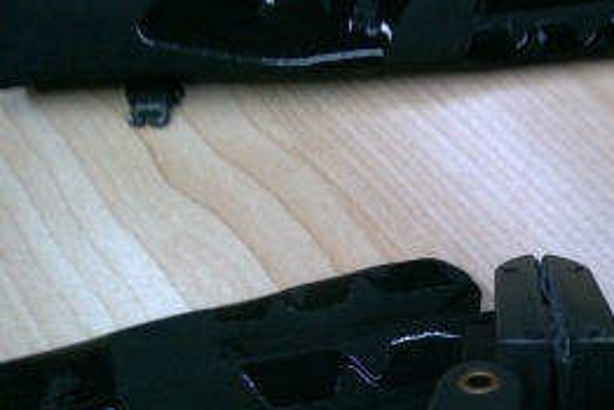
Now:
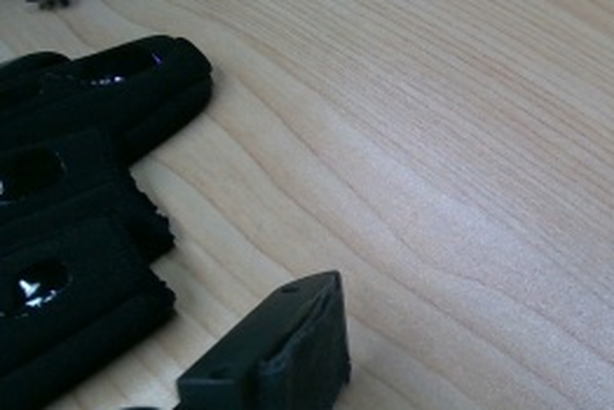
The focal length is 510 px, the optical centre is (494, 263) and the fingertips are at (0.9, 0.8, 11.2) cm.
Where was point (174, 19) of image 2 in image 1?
[262, 156]
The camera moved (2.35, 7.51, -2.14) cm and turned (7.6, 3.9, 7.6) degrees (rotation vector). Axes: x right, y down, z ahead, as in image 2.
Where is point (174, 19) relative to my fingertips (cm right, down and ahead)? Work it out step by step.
Same point in image 1: (262, 156)
Lens distortion: small
Without the rotation = (262, 156) rotated by (-7.6, -3.9, -7.6) degrees = (215, 257)
Parallax in y = 257 - 19 = 238 px
Pixels from centre = 257 - 263 = -6 px
Depth = (focal length × move down - pixels from centre × move ahead) / parallax = (510 × 7.51 - (-6) × (-2.14)) / 238 = (3830.1 - 12.84) / 238 = 3817.26 / 238 = 16.0 cm
Right of the camera = (x - centre x) × depth / focal length = (174 - 494) × 16.0 / 510 = -10.0 cm
Down from the camera = (y - centre y) × depth / focal length = (19 - 263) × 16.0 / 510 = -7.7 cm
From the fingertips = (right, down, depth) - fingertips = (-10.0, -7.7, 16.0) - (0.9, 0.8, 11.2) = (-10.9, -8.5, 4.8) cm
Would the fingertips close on that exact spot? no
